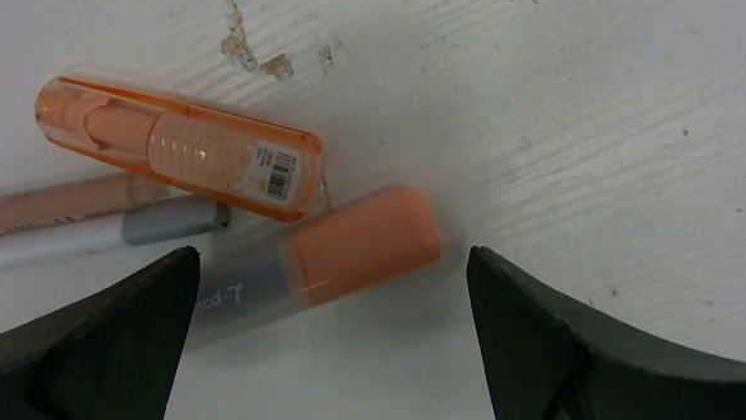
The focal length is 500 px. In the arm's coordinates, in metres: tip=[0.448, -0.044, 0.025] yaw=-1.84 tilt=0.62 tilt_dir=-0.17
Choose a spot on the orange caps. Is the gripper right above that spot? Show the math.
Orange caps: pixel (366, 244)
Spot straight below the gripper: (339, 251)
Offset right in the picture: about 0.008 m
Offset up in the picture: about 0.004 m
Picture right, in the arm's axes = (cos(yaw), sin(yaw)) = (cos(-1.84), sin(-1.84)) = (-0.266, -0.964)
Picture up, in the arm's axes = (-sin(yaw), cos(yaw)) = (0.964, -0.266)
Move = offset right * picture right + offset up * picture up = 0.008 * (-0.266, -0.964) + 0.004 * (0.964, -0.266) = (0.002, -0.009) m
Target = tip + move = (0.448, -0.044) + (0.002, -0.009) = (0.450, -0.053) m
Length of the move = sqrt(0.002^2 + (-0.009)^2) = 0.009 m
Lined up (within 0.02 m)? 0.009 < 0.02, so yes
